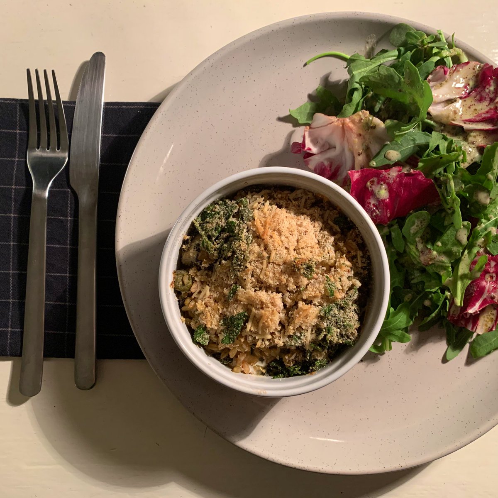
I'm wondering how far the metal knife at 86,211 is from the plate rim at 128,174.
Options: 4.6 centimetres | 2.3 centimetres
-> 4.6 centimetres
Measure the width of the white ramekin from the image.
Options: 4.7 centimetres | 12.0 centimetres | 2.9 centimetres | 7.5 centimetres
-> 12.0 centimetres
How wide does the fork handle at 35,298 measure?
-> 1.2 centimetres
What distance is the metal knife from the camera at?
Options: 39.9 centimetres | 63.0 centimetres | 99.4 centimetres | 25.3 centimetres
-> 39.9 centimetres
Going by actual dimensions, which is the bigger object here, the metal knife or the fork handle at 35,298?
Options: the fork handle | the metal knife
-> the metal knife
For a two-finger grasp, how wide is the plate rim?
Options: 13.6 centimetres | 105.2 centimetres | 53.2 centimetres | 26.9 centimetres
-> 26.9 centimetres
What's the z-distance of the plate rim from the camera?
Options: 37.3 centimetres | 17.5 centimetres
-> 37.3 centimetres
